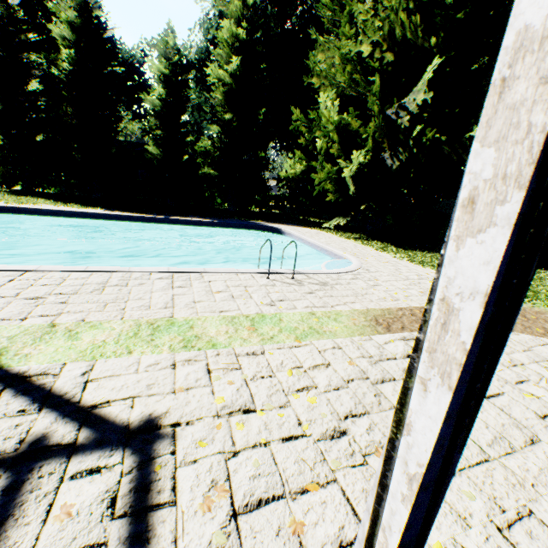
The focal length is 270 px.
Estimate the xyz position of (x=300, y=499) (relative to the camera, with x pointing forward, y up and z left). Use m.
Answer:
(1.97, -1.62, -0.19)

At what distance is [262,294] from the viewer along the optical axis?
5.75 m

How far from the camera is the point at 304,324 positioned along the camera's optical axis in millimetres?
4691

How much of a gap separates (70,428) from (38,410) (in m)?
0.41

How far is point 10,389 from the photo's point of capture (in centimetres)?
262

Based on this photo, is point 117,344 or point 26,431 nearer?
point 26,431

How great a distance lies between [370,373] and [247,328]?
1869 mm

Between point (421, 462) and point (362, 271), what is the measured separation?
8179 mm

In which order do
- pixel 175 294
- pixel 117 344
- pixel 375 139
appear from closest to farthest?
pixel 117 344, pixel 175 294, pixel 375 139

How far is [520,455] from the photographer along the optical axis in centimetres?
256

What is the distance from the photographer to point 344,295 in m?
6.30

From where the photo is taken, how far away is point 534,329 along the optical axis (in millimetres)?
5695

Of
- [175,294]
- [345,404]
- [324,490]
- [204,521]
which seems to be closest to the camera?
[204,521]

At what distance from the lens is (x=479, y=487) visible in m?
2.22

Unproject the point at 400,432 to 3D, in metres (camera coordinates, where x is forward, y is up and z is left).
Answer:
(0.95, -0.55, -0.44)

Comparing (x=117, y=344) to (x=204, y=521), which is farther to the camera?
(x=117, y=344)

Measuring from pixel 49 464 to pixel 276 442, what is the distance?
1.72 m

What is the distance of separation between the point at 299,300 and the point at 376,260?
20.2ft

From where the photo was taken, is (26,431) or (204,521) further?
(26,431)

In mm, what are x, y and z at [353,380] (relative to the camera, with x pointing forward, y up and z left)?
(3354, -1305, -969)

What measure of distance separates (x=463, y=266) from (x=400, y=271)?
30.6 ft

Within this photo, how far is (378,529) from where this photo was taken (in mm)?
1050

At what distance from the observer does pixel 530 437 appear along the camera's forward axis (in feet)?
9.20
